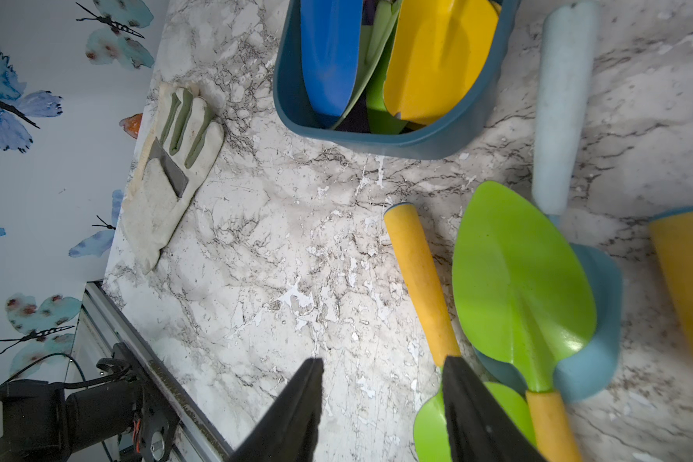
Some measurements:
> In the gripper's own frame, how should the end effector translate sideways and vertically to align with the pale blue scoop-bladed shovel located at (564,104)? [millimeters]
97 right, 80 up
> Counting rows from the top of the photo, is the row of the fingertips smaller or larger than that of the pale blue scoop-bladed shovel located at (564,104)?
larger
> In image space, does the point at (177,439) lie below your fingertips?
yes
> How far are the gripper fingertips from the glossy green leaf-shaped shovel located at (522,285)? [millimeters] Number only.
105
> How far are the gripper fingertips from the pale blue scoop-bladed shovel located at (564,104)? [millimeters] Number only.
153
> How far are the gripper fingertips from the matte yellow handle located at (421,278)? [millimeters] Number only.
84
